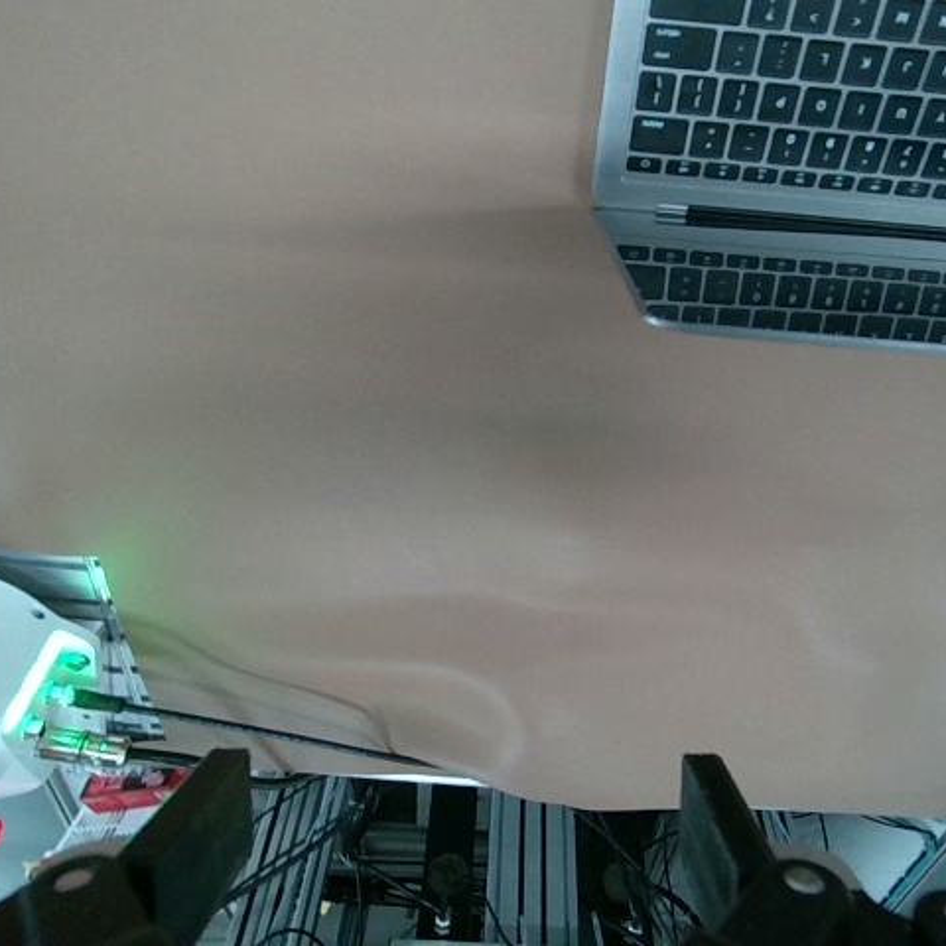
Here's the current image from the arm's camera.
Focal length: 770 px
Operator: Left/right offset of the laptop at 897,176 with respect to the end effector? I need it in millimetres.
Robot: right 194
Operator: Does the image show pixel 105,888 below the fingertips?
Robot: yes
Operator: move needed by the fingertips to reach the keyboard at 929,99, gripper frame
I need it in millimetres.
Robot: right 198, up 220 and forward 201
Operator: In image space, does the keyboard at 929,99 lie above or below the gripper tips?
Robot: above
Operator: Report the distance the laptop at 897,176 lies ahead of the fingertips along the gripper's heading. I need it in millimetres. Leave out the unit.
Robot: 220
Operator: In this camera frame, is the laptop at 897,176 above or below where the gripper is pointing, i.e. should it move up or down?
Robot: up
